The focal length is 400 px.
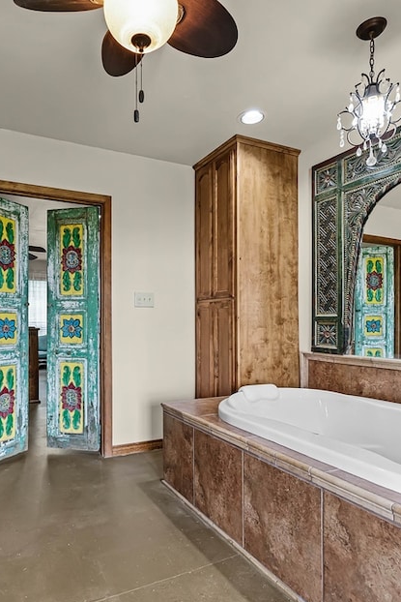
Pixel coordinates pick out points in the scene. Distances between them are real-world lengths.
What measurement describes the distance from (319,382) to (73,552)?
2.01 metres

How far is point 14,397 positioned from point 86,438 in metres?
0.66

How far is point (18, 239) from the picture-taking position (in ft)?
9.92

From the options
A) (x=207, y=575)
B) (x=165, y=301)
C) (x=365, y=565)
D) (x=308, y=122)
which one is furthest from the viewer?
(x=165, y=301)

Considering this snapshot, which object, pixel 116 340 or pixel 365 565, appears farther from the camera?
pixel 116 340

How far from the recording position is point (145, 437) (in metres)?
3.15

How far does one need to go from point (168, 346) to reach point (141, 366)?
0.94 ft

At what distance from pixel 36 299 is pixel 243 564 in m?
7.93

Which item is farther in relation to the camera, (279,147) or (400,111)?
(279,147)

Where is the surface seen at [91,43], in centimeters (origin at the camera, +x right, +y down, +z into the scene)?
(-53, -124, 189)

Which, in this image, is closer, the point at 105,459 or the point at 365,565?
the point at 365,565

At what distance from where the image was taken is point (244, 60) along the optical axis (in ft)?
6.90

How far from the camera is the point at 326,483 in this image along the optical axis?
1394 millimetres

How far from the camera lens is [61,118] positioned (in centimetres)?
259

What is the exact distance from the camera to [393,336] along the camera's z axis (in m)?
2.61

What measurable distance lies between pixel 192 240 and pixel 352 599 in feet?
8.73

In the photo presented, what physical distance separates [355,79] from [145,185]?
163 centimetres

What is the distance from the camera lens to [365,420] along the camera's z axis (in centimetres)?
242

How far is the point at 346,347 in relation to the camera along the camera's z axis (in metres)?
2.88

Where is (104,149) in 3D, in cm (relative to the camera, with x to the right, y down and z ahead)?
(-77, -119, 309)

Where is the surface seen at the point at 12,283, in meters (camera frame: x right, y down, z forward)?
(-1.47, -0.14, 2.95)

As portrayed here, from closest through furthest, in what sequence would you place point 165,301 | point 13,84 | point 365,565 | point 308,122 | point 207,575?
1. point 365,565
2. point 207,575
3. point 13,84
4. point 308,122
5. point 165,301

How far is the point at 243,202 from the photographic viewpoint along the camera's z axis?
2989 mm
